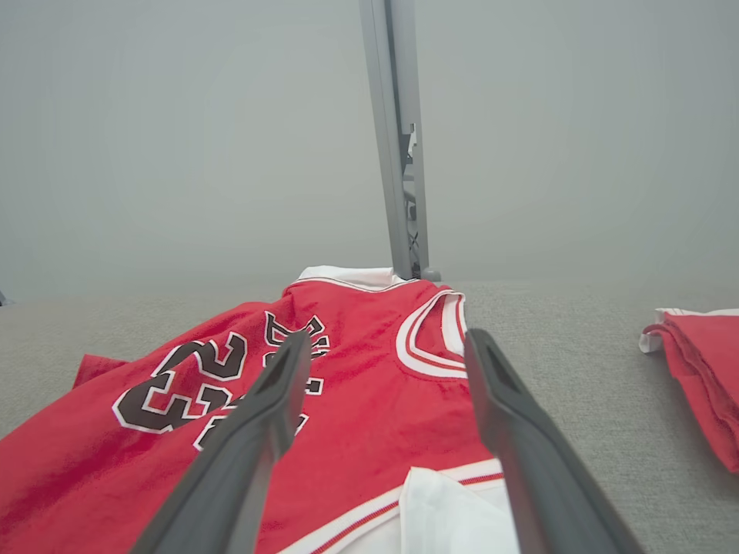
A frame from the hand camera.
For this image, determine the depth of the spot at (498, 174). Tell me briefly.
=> Roughly 62.0 cm from the viewpoint.
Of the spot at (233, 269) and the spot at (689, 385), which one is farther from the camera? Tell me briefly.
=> The spot at (233, 269).
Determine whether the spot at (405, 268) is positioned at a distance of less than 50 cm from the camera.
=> no
